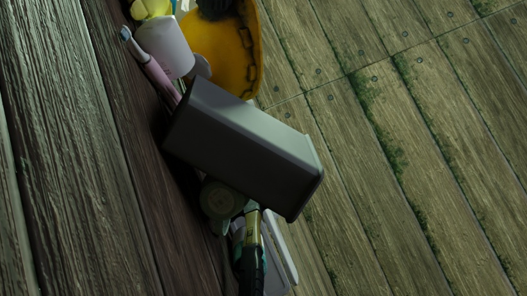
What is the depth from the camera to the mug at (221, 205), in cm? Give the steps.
Opposite edges: (202, 181), (244, 207)
True size across the view ≈ 8.1 cm
Apparent size = √((244 - 202)² + (207 - 181)²) = 49 px
Focal length ≈ 590 px
Depth = focal length · true size / apparent size = 590 · 8.1 / 49 = 97.5 cm
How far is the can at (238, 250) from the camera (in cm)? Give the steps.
Opposite edges: (238, 227), (265, 275)
True size across the view ≈ 9.3 cm
Apparent size = √((265 - 238)² + (275 - 227)²) = 55 px
Depth = focal length · true size / apparent size = 590 · 9.3 / 55 = 99.8 cm
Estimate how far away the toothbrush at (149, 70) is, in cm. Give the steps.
Opposite edges: (122, 25), (177, 105)
True size across the view ≈ 15.8 cm
Apparent size = √((177 - 122)² + (105 - 25)²) = 97 px
Depth = focal length · true size / apparent size = 590 · 15.8 / 97 = 96.1 cm
